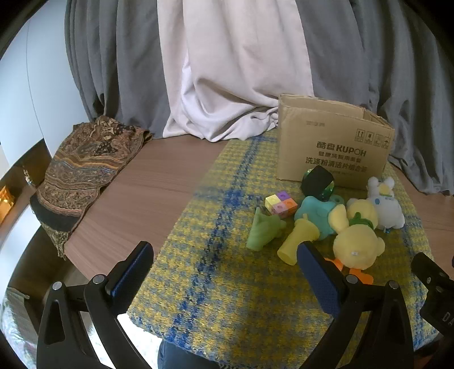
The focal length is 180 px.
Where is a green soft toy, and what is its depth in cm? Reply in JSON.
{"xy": [263, 230], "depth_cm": 21.0}
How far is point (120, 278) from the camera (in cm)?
6.6
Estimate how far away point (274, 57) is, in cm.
36.3
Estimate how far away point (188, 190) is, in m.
0.360
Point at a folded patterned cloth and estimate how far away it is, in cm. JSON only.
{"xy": [85, 173], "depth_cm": 45.2}
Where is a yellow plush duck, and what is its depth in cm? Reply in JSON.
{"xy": [357, 244], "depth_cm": 16.5}
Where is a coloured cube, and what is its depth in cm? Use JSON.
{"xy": [281, 205], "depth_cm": 27.1}
